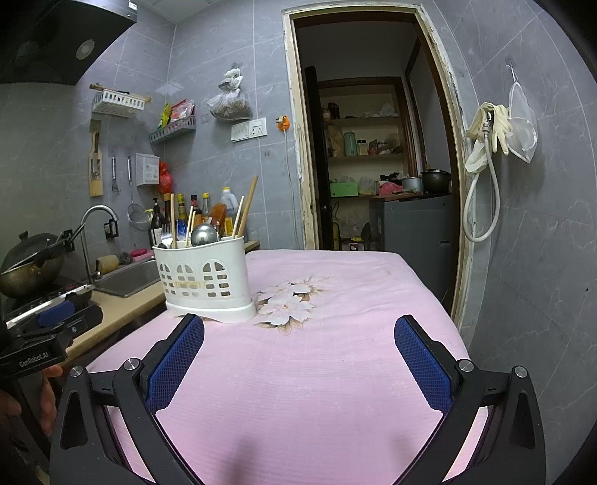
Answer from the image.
Query: Can you tell how far pixel 182,124 is from the camera? I need it in centimeters.
Result: 86.9
Query: Can you tell how far pixel 287,74 is from the camera? I need it in centimeters.
Result: 81.3
Query: Can you tell how far pixel 374,150 is from the camera? I need it in centimeters.
Result: 197.4
Query: Can you tell how far pixel 196,420 is from the camera? I need it in centimeters.
Result: 15.0
Query: Can you tell how far pixel 259,256 is from the camera? I need it in centimeters.
Result: 69.4
Query: Can you tell how far pixel 413,171 is from the camera? I need it in centimeters.
Result: 181.7
Query: How far are pixel 182,124 and pixel 287,74 from each other? I need it in centimeters.
Result: 53.9
